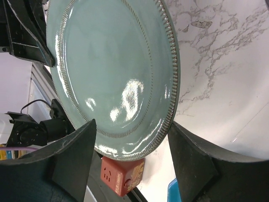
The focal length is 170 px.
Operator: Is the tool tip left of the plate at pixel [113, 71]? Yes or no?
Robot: No.
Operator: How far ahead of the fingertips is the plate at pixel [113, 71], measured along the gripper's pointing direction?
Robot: Around 6.0 centimeters to go.
